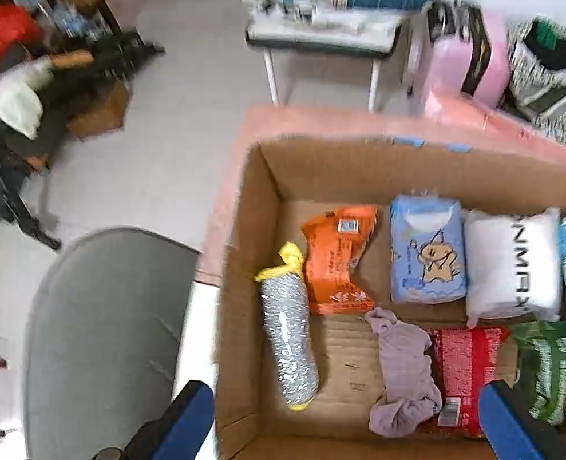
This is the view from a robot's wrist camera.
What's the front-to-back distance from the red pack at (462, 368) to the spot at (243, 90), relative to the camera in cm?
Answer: Roughly 122.4 cm
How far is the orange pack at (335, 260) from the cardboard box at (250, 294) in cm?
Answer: Roughly 8.2 cm
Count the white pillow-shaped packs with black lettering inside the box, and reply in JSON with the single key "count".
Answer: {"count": 1}
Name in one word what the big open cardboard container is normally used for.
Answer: Storage
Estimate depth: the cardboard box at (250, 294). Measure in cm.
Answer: Roughly 30.6 cm
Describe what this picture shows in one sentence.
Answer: An open cardboard box holds several colourful packets and a couple of soft-looking bundles, with a grey rounded surface beside it and a blurry, cluttered floor in the background.
